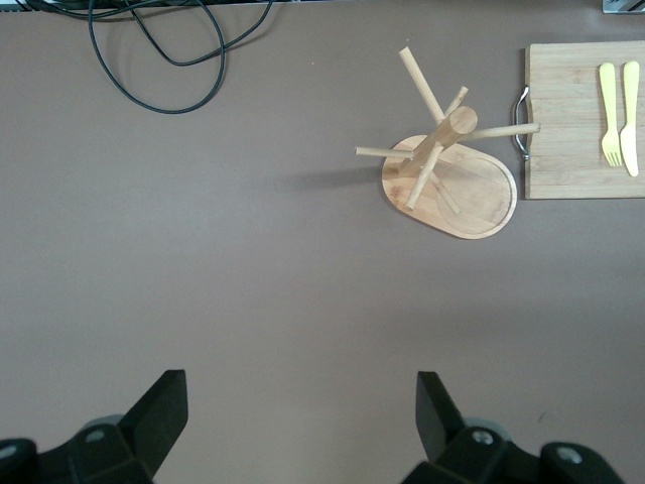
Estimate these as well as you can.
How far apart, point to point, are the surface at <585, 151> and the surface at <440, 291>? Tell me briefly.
313 mm
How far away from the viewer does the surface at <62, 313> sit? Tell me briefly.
Depth: 651 mm.
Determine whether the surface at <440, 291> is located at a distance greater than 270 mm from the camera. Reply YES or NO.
YES
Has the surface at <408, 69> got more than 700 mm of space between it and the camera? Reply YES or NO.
NO
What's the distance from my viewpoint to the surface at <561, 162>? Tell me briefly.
607 mm, roughly.
